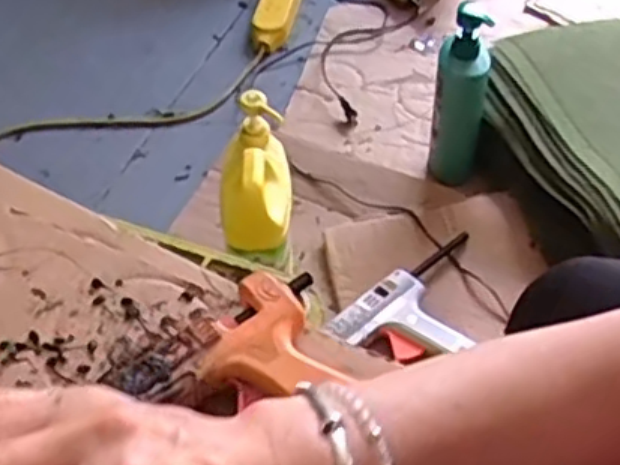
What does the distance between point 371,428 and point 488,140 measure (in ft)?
2.716

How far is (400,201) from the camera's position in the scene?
1.118m

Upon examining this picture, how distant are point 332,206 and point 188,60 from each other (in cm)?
37.5

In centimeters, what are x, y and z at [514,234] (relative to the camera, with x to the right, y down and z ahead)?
(25.9, 0.4, 105.2)

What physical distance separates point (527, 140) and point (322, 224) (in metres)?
0.284

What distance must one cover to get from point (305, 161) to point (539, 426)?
845 mm

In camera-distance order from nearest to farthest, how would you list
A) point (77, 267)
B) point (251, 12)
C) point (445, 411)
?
1. point (445, 411)
2. point (77, 267)
3. point (251, 12)

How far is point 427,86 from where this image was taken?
128.2 centimetres

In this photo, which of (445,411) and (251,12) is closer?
(445,411)

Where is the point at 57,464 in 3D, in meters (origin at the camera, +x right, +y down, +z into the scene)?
(-0.076, 0.071, 0.260)

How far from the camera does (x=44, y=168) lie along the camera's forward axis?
1179 mm

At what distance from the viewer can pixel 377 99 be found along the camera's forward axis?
128.5 cm

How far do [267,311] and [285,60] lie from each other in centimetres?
82.4

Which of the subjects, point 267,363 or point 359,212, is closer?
point 267,363

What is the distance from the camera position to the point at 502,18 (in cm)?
144.7

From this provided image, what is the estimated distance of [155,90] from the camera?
132.1 cm

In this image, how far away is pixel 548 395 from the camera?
0.348m

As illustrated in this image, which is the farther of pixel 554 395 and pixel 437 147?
pixel 437 147

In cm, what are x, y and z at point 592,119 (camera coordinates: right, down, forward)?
(35.7, -14.1, 105.2)

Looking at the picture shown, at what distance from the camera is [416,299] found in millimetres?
987

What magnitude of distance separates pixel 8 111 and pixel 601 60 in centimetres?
85.8

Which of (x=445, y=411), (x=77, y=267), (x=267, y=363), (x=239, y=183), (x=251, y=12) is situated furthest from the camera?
(x=251, y=12)

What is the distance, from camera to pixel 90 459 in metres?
0.260
